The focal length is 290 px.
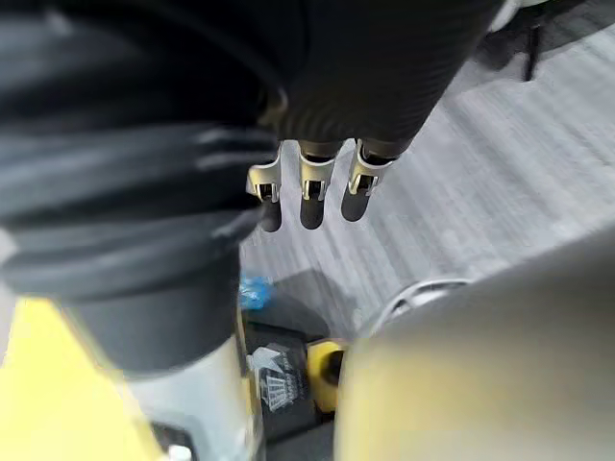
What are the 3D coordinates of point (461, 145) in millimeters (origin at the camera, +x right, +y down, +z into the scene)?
(354, -211, 632)

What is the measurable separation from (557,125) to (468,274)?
0.34m

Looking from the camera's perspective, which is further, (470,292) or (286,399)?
(286,399)

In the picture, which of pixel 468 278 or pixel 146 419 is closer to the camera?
pixel 146 419

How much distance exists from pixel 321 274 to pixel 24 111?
66.2 centimetres

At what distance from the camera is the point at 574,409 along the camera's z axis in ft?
0.32

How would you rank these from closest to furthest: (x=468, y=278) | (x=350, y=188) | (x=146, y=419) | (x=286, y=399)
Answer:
(x=146, y=419) → (x=350, y=188) → (x=286, y=399) → (x=468, y=278)

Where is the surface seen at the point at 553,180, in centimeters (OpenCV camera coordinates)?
(46.6, -11.4, 52.6)

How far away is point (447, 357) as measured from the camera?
0.13 meters

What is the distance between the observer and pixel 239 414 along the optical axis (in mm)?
85

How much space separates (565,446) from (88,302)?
14.9cm

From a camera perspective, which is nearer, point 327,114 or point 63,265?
point 63,265

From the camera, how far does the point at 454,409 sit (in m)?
0.12

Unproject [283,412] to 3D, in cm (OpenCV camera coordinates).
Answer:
(-2.0, 22.0, 37.4)

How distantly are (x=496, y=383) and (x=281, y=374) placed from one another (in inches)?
12.00

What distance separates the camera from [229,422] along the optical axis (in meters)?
0.08

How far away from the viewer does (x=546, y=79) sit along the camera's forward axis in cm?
58.8

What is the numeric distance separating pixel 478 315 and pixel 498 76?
0.74 m

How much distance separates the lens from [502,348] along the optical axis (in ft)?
0.39

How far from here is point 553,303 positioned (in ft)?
0.37

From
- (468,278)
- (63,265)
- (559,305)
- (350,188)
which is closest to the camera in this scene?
(63,265)

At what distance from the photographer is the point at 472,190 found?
0.59 metres

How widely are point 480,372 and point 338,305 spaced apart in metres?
0.53
